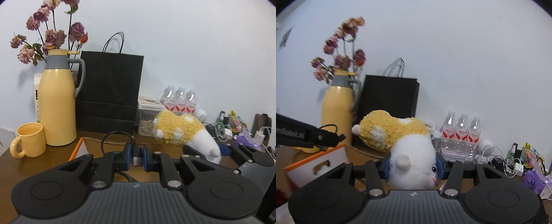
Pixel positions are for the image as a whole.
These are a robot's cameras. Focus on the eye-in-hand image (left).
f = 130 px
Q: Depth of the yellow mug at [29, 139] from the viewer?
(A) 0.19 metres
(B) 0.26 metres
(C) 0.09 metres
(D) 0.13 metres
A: (B) 0.26 metres
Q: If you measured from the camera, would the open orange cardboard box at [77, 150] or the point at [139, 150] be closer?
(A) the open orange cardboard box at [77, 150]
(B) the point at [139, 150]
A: (B) the point at [139, 150]
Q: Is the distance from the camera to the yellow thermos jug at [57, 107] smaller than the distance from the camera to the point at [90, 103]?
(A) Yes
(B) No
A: (A) Yes
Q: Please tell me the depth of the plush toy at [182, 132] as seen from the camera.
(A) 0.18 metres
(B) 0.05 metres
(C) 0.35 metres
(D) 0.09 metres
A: (A) 0.18 metres
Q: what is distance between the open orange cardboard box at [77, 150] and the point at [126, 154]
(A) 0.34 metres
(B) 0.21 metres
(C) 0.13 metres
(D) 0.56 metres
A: (B) 0.21 metres
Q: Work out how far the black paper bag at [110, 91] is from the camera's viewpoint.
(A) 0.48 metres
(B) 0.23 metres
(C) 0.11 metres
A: (A) 0.48 metres
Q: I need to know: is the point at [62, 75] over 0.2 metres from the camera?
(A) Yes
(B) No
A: (A) Yes
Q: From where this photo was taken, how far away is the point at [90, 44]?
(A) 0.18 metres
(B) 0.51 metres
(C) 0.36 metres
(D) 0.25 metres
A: (B) 0.51 metres
